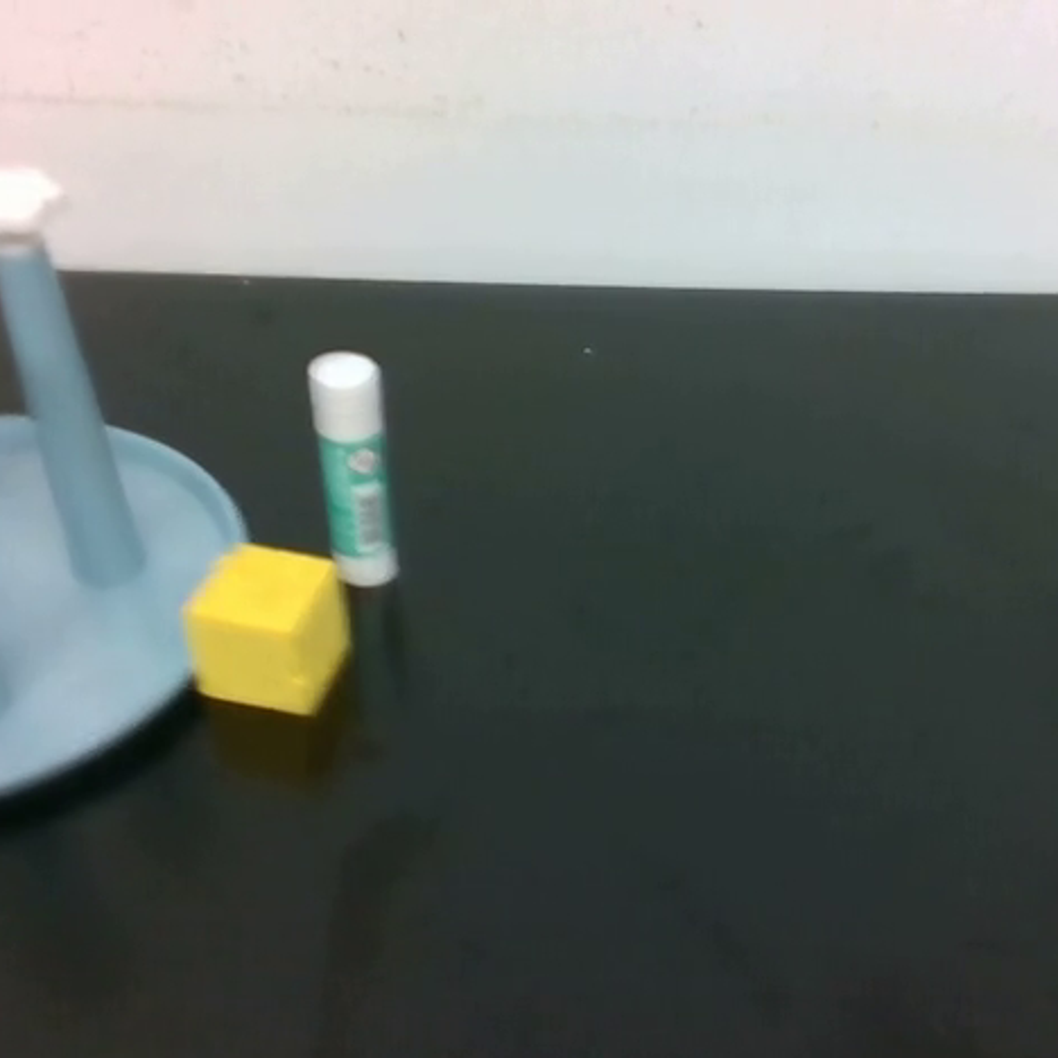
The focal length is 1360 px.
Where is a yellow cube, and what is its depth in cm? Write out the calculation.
Position in the image: (265, 620)
Edge pixels: (184, 612), (348, 643)
Size in pixels = √((348 − 184)² + (643 − 612)²) = 167 px
True size ≈ 4.7 cm
Depth = focal length × true size ÷ size in pixels = 1360 × 4.7 ÷ 167 = 38.3 cm
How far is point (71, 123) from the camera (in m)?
0.53
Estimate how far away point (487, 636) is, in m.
0.40
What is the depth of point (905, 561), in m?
0.44
